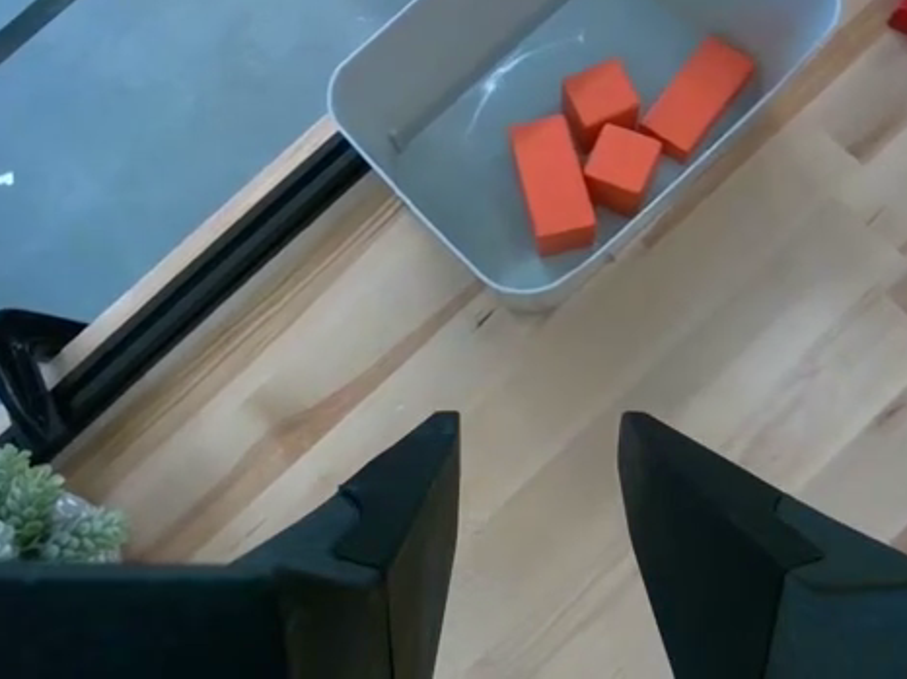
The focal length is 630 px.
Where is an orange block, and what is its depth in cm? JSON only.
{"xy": [707, 84], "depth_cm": 32.0}
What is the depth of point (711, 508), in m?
0.073
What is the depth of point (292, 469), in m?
0.322
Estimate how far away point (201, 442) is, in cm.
33.0
